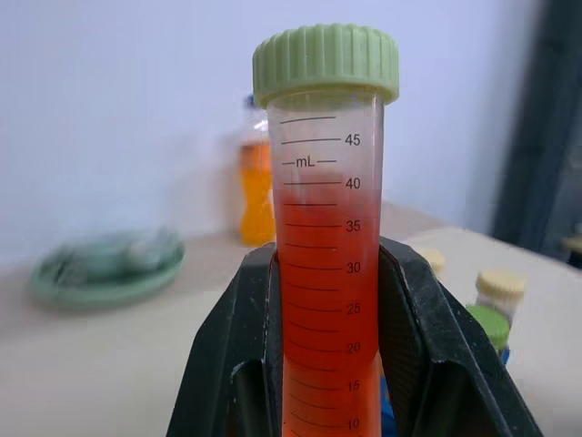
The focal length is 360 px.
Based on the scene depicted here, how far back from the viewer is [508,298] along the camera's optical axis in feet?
0.879

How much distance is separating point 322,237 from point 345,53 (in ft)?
0.125

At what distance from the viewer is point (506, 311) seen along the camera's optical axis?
0.904 feet

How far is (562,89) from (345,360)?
1151 millimetres

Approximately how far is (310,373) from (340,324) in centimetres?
1.6

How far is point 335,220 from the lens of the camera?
0.079 m

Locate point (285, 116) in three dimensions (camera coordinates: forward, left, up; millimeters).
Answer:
(79, 1, 22)

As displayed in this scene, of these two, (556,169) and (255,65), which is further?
(556,169)

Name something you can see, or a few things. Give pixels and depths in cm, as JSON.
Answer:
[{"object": "red test tube", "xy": [327, 273], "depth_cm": 8.1}]

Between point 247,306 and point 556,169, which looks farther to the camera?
point 556,169

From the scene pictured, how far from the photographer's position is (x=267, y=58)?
0.076 meters

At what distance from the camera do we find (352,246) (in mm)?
80

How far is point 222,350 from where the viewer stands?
0.200 ft

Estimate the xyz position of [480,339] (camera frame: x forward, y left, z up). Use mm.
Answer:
(61, -33, -21)

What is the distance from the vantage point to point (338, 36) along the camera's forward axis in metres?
0.070

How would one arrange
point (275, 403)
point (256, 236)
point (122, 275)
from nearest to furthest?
point (275, 403) → point (122, 275) → point (256, 236)

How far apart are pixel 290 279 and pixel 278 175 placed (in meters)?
0.025

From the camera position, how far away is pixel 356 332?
0.085 metres
